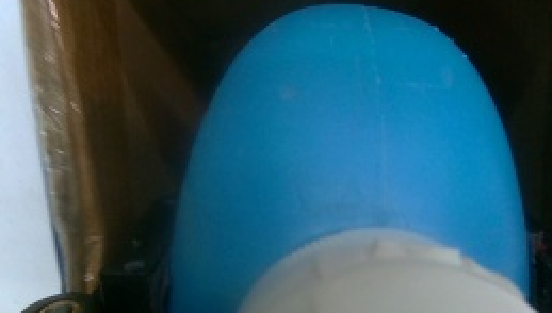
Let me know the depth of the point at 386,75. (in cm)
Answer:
7.4 cm from the camera.
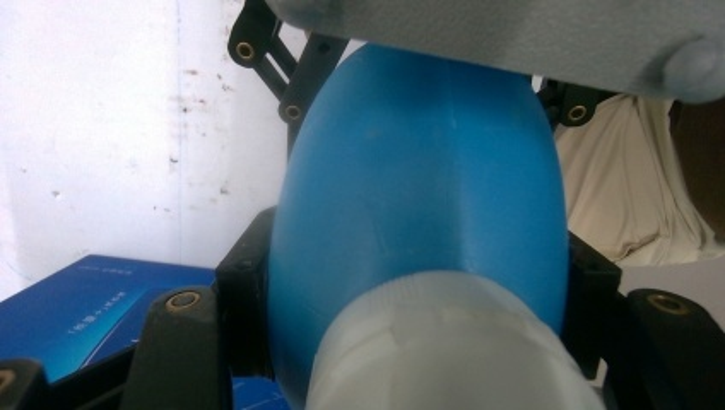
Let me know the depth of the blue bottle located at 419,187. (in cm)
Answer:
6.4 cm from the camera.
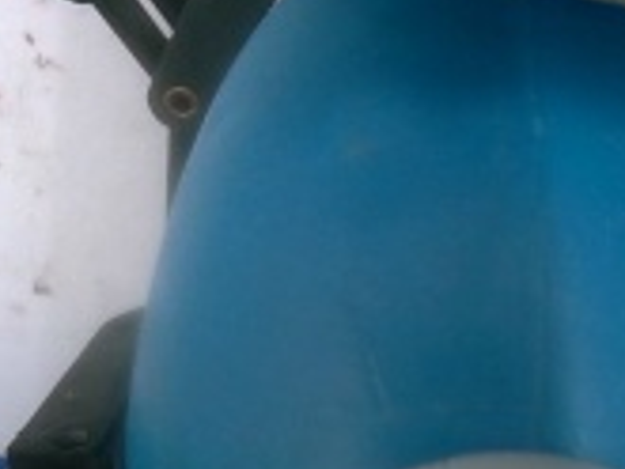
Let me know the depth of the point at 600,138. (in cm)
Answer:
6.8 cm from the camera.
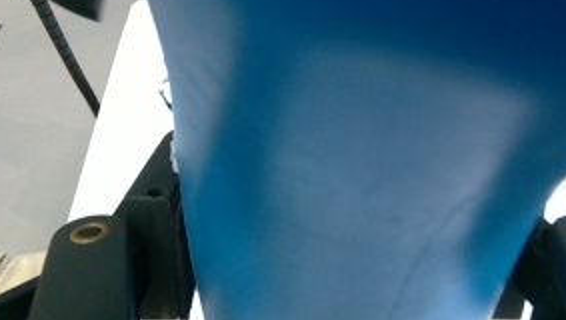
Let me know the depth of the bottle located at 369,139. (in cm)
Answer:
5.1 cm from the camera.
